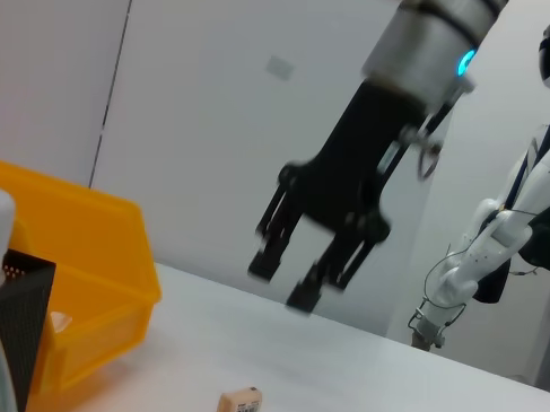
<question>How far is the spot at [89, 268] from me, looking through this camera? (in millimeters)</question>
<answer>502</answer>
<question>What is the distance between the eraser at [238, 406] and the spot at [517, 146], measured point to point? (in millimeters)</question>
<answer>2144</answer>
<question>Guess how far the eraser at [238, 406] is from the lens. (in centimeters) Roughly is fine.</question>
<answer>45</answer>
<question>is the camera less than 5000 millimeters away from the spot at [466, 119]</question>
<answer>Yep</answer>
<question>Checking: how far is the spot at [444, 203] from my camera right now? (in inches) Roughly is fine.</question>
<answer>97</answer>
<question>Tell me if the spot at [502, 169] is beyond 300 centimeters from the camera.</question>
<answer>Nope</answer>
